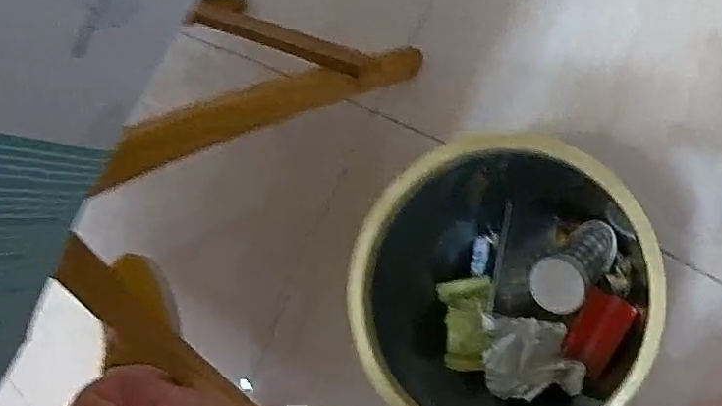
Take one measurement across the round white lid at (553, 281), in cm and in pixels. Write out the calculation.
Actual size: about 5.7 cm
Edges: (536, 264), (578, 307)
Size in the image = sqrt((578 - 536)^2 + (307 - 264)^2) = 60 px
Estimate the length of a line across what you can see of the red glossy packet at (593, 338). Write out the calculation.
Actual size: about 7.6 cm
Edges: (579, 361), (620, 298)
Size in the image = sqrt((620 - 579)^2 + (361 - 298)^2) = 75 px
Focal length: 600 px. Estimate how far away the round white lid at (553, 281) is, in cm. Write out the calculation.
Distance = focal length * actual size / size in the image = 600 * 5.7 / 60 = 57.0 cm
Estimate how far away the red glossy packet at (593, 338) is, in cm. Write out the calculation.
Distance = focal length * actual size / size in the image = 600 * 7.6 / 75 = 60.8 cm
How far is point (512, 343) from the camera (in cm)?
57.9
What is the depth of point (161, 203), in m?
0.92
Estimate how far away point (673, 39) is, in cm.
69.2
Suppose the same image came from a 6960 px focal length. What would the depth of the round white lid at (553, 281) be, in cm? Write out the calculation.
Distance = focal length * actual size / size in the image = 6960 * 5.7 / 60 = 661.2 cm
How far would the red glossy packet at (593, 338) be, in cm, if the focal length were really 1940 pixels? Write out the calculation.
Distance = focal length * actual size / size in the image = 1940 * 7.6 / 75 = 196.6 cm
